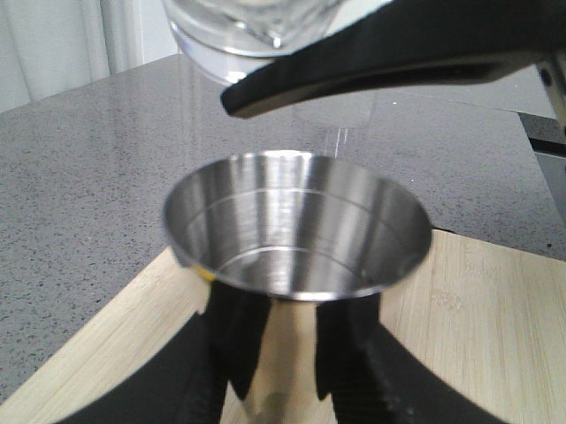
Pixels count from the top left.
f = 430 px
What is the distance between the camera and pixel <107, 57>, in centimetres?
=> 69.5
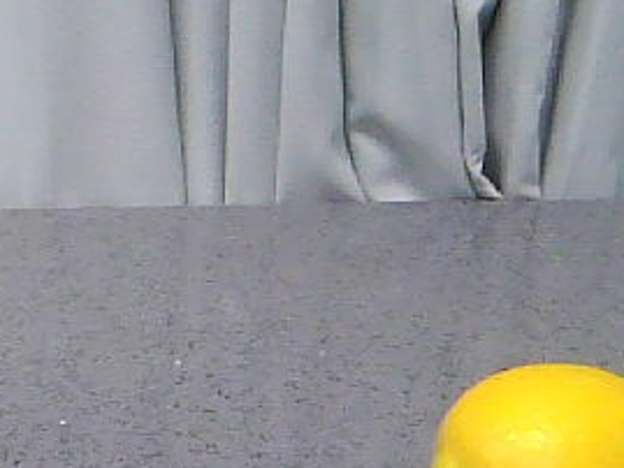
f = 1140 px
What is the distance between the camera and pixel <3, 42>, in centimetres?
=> 67.5
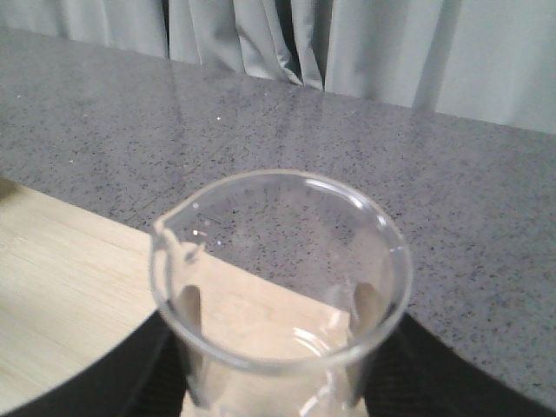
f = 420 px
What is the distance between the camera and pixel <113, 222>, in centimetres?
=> 25.8
